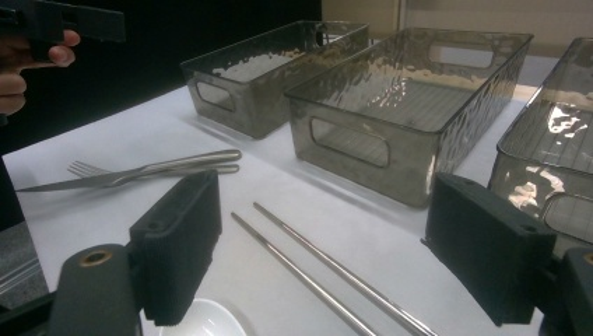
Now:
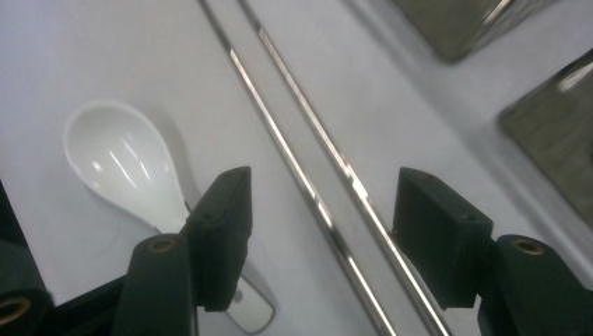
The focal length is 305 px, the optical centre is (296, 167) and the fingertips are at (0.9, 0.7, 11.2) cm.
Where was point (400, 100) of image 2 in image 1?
[402, 241]
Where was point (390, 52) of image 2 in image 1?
[380, 214]
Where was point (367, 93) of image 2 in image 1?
[376, 244]
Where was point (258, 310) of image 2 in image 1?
out of view
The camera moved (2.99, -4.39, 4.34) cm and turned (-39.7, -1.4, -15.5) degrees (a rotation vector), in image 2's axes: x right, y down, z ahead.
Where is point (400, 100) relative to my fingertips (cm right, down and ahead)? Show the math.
In image 1: (402, 241)
Lens distortion: small
With the camera's turn undone = (402, 241) rotated by (39.7, 1.4, 15.5) degrees = (421, 51)
Disparity in y = 51 - 100 = -49 px
Pixels from centre = 51 - 167 = -116 px
Depth = (focal length * move down - pixels from centre * move ahead) / disparity = (305 * (-4.39) - (-116) * 4.34) / (-49) = (-1338.95 - (-503.44)) / (-49) = -835.51 / (-49) = 17.1 cm
Right of the camera = (x - centre x) * depth / focal length = (400 - 296) * 17.1 / 305 = 5.8 cm
Down from the camera = (y - centre y) * depth / focal length = (100 - 167) * 17.1 / 305 = -3.8 cm
Offset = (right, down, depth) - fingertips = (5.8, -3.8, 17.1) - (0.9, 0.7, 11.2) = (4.9, -4.5, 5.9) cm
Would closing now pinch that exact spot? no
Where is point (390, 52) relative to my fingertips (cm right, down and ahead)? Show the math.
In image 1: (380, 214)
Lens distortion: small
With the camera's turn undone = (380, 214) rotated by (39.7, 1.4, 15.5) degrees = (413, 14)
Disparity in y = 14 - 52 = -38 px
Pixels from centre = 14 - 167 = -153 px
Depth = (focal length * move down - pixels from centre * move ahead) / disparity = (305 * (-4.39) - (-153) * 4.34) / (-38) = (-1338.95 - (-664.02)) / (-38) = -674.93 / (-38) = 17.8 cm
Right of the camera = (x - centre x) * depth / focal length = (390 - 296) * 17.8 / 305 = 5.5 cm
Down from the camera = (y - centre y) * depth / focal length = (52 - 167) * 17.8 / 305 = -6.7 cm
Offset = (right, down, depth) - fingertips = (5.5, -6.7, 17.8) - (0.9, 0.7, 11.2) = (4.6, -7.4, 6.6) cm
Would closing now pinch that exact spot? no
